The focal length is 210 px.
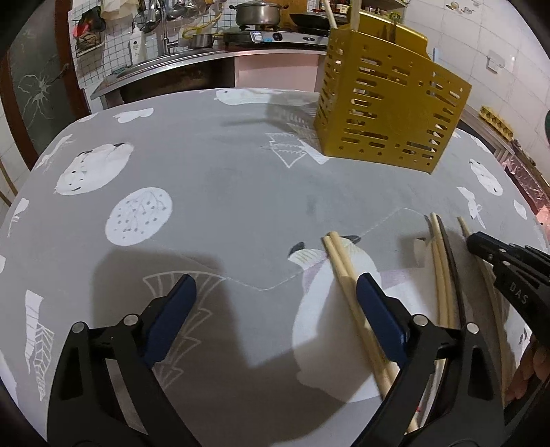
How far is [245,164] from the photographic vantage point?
0.183 meters

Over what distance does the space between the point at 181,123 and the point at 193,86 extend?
2.502 feet

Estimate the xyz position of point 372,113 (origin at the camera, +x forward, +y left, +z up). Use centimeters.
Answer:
(16.5, -9.0, 9.8)

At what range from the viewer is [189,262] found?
124mm

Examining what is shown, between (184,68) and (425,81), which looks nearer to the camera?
(425,81)

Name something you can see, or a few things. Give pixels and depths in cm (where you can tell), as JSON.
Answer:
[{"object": "yellow slotted utensil holder", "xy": [388, 102], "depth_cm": 15.3}, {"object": "pot", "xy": [256, 12]}, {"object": "grey patterned cloth", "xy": [206, 171], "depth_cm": 17.5}]

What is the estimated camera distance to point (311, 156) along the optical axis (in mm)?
197

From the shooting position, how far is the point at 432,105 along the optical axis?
14.4 centimetres

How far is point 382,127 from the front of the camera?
0.573ft

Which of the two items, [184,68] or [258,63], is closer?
[184,68]

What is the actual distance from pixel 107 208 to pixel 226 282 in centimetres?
12.7

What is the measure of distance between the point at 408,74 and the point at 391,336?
0.648 ft

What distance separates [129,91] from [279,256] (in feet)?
3.141

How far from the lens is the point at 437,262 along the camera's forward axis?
0.129 metres

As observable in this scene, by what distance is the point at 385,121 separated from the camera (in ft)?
0.553

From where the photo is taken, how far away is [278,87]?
0.986 metres

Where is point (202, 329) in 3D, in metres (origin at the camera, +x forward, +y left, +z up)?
(0.100, 0.039, -0.060)

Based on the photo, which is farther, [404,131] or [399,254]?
[404,131]
